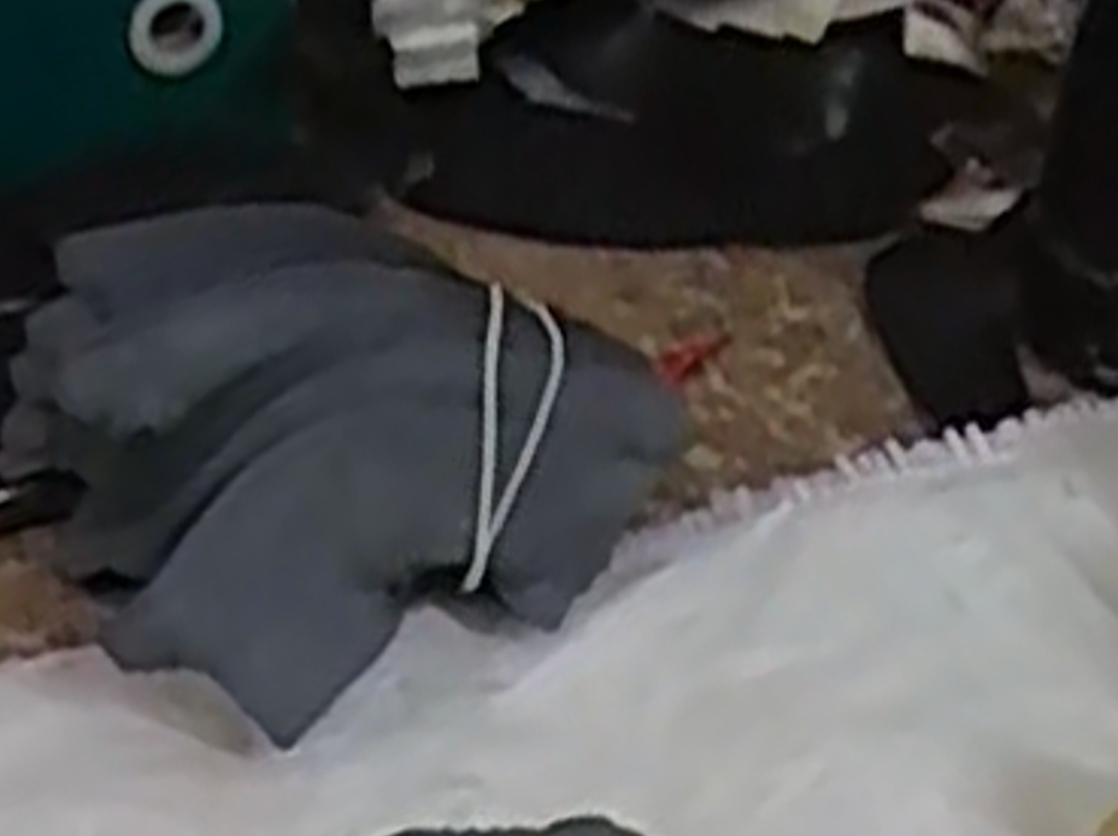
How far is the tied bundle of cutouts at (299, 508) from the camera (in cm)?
47.6
